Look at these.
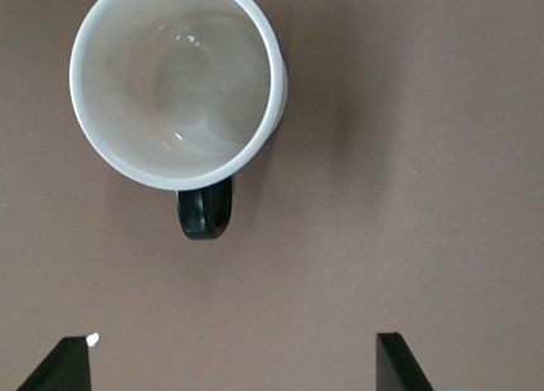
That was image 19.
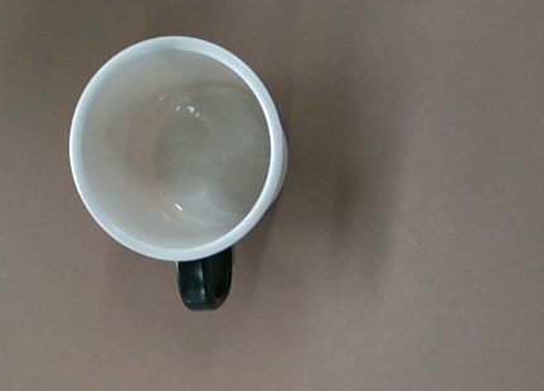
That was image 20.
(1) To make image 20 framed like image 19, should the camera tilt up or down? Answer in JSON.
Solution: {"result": "down"}
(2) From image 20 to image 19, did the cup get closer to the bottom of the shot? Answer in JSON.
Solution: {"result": "no"}
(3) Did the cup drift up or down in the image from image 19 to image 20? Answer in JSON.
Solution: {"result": "down"}
